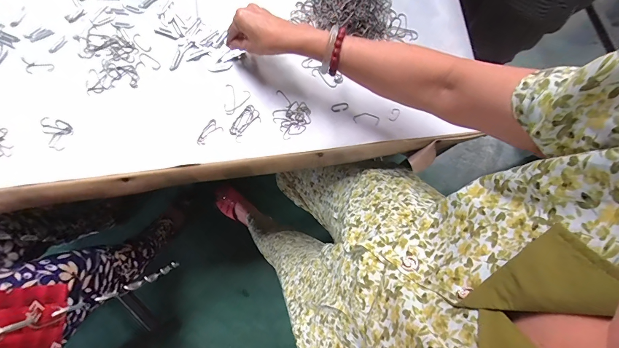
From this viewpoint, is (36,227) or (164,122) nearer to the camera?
(164,122)

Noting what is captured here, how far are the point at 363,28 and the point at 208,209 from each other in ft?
3.04

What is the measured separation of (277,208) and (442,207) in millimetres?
823

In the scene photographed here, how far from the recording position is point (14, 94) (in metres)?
0.52

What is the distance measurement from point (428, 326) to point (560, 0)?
66.3cm

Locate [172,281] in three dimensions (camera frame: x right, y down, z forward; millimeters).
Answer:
(-491, 385, 1135)

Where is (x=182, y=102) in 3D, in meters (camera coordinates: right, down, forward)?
(-0.209, -0.118, 0.521)

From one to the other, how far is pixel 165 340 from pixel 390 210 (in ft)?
3.39

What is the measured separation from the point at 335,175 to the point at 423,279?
316 millimetres

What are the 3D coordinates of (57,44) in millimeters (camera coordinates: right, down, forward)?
(-433, -222, 543)

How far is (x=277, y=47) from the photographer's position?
43.8cm

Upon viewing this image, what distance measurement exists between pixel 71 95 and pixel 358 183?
50.1 cm

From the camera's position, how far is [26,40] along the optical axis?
1.790 ft

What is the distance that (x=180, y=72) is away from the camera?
53.0 centimetres

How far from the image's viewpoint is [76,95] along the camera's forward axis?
522 mm

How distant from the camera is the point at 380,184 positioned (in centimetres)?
51.8

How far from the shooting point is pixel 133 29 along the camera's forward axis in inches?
21.57

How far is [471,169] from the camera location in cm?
127.4

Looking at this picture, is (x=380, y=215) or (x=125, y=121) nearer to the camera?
(x=380, y=215)

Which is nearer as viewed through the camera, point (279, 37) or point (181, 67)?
point (279, 37)

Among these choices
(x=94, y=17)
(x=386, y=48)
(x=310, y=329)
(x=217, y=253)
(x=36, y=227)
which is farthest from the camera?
(x=217, y=253)

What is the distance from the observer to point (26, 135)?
1.666 ft

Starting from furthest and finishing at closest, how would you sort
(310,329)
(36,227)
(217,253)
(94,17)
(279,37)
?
(217,253), (36,227), (94,17), (310,329), (279,37)
